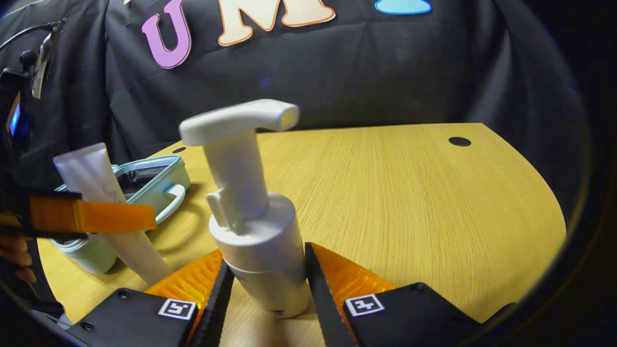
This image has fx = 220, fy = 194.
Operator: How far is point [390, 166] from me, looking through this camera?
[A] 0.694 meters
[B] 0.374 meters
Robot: [B]
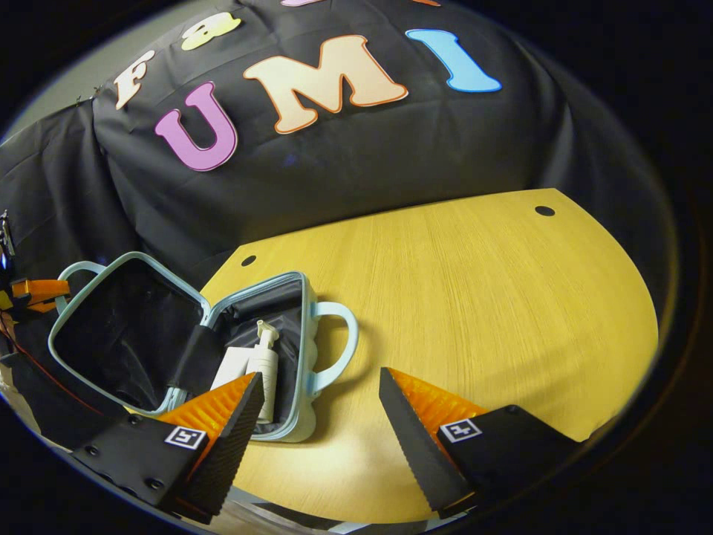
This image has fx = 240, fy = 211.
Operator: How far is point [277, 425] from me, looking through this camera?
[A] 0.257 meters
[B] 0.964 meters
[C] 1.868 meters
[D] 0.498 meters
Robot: [A]
